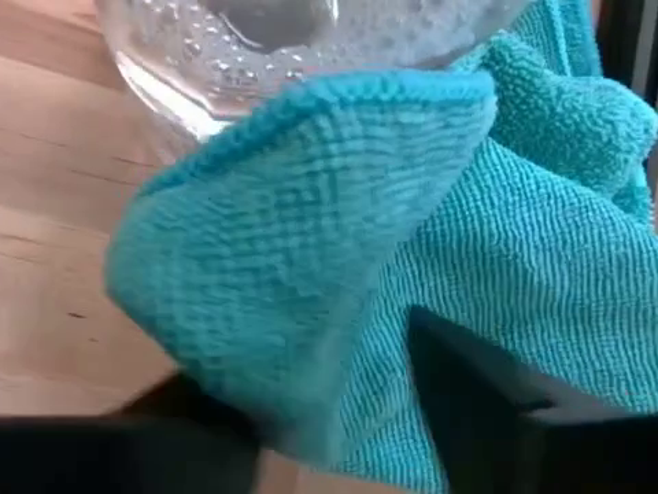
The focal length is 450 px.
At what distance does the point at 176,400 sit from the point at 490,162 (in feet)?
0.289

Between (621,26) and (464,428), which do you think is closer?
(464,428)

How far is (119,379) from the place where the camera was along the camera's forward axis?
13.9cm

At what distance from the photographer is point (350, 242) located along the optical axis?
67 millimetres

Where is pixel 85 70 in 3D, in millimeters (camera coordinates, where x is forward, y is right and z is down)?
(138, -79, -57)

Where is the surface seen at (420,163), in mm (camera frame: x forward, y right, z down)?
(68, 14, -13)

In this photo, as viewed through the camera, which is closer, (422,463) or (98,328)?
(422,463)

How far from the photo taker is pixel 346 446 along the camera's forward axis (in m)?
0.109

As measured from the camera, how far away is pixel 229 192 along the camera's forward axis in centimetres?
6.2

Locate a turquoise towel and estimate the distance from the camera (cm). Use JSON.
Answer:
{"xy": [407, 261], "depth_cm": 11.2}

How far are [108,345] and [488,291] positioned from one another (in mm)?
115

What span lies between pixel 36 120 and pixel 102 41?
0.108ft

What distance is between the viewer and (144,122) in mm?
142

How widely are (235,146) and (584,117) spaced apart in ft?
0.330

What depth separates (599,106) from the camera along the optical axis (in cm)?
12.0

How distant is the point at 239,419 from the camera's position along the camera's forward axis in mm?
69

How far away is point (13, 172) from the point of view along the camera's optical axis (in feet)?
0.427

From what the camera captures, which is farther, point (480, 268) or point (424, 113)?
point (480, 268)
